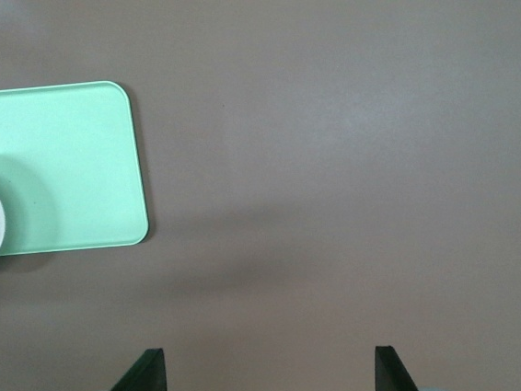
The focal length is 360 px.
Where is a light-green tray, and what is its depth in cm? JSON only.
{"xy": [69, 183], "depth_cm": 58.9}
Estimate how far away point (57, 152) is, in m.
0.580
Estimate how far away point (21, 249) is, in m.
0.611
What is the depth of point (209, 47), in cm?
55.0
